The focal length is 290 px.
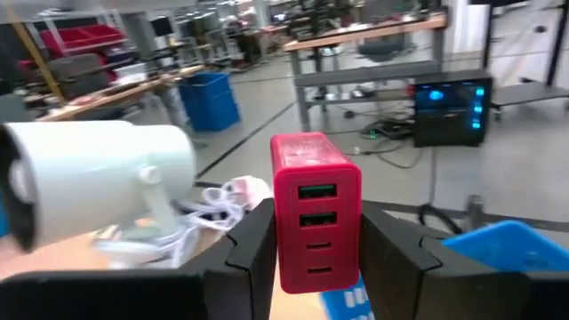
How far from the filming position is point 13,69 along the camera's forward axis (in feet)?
10.639

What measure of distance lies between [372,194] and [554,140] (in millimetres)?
1269

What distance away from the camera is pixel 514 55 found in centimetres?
297.6

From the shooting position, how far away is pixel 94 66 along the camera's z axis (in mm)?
2970

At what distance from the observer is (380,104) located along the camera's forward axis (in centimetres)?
299.9

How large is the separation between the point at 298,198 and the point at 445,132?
2279 millimetres

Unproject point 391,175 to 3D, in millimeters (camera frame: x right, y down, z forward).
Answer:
(684, 88, 1855)

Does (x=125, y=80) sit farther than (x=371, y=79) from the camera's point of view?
Yes

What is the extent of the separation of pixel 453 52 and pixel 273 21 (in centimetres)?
369.0

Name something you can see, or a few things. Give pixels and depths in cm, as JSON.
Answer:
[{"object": "red charger", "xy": [315, 209], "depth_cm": 8.8}]

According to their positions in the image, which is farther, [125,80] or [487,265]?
[125,80]

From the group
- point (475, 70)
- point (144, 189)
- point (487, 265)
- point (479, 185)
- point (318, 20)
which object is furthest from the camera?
point (318, 20)

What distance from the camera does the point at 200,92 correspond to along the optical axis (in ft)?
10.367

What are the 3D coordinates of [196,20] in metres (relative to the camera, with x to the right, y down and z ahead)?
(-1.646, -2.632, 5.301)

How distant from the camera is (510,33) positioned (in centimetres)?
301.8

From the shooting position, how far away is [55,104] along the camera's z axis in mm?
2127

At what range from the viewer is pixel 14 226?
0.844 feet

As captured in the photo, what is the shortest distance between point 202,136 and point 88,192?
3.207 m
